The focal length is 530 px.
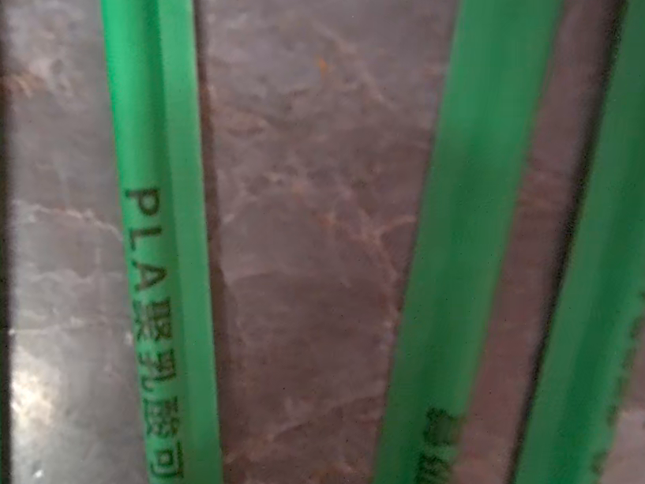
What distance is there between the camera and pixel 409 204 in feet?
0.28

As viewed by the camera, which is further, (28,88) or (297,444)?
(297,444)

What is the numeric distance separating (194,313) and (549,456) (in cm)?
6.3

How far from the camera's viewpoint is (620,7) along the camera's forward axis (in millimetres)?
88

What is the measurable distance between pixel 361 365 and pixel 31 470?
0.194ft

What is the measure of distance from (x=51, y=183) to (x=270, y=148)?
33mm

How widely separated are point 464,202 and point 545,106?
1.7 cm

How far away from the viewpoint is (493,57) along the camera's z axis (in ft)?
0.27

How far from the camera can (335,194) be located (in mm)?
84

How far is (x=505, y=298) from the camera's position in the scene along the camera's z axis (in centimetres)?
9.3

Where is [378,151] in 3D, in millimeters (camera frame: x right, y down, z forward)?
(7, -12, 84)

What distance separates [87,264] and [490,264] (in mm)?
60

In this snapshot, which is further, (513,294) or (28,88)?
(513,294)

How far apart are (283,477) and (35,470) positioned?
4.4 centimetres

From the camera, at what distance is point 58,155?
0.239 feet

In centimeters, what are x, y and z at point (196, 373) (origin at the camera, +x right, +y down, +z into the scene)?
(-2.0, 1.9, 8.1)

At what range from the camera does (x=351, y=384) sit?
9.1cm

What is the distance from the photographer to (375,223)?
0.09 m

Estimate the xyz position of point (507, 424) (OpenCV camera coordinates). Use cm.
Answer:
(2.9, 2.9, 9.9)

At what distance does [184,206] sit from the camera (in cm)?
7.7
